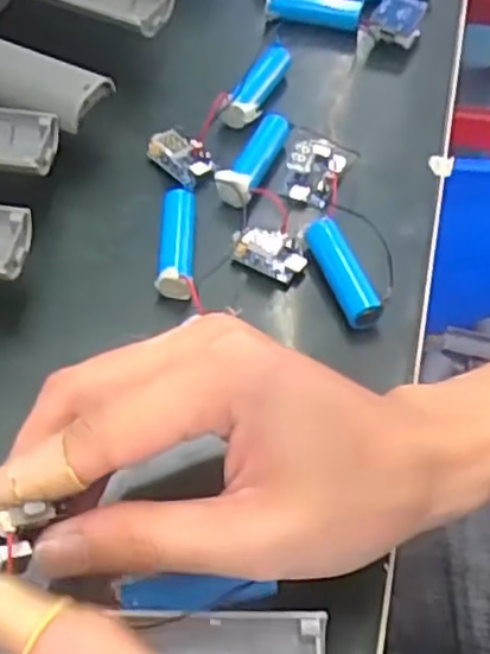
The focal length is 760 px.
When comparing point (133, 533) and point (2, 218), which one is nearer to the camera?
point (133, 533)

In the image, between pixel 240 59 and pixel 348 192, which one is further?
pixel 240 59

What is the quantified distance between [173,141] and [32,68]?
2.96 inches

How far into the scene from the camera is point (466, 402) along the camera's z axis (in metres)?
0.255

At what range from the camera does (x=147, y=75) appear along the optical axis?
0.430 m

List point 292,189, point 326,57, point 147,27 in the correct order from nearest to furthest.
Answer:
point 292,189
point 147,27
point 326,57

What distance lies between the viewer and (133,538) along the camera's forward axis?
0.197m

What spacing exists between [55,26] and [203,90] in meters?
0.085

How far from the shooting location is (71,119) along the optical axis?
351 mm

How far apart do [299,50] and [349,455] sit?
0.944 feet

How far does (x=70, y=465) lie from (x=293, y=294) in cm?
15.6

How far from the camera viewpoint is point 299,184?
1.171 ft

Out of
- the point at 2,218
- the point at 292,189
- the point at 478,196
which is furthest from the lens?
the point at 478,196

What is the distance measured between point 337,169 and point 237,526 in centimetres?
20.7

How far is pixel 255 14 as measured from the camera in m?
0.459

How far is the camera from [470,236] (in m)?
1.049

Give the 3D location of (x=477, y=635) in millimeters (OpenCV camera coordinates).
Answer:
(132, 176, 425)

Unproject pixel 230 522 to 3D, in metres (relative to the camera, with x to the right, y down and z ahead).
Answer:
(-0.004, 0.053, 0.199)

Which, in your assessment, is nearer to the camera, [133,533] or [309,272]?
[133,533]

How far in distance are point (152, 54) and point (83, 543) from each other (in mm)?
308

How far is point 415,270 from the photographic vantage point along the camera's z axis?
1.095ft

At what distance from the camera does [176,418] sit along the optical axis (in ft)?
0.635

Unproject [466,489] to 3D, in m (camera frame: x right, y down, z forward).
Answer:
(0.067, 0.050, 0.233)
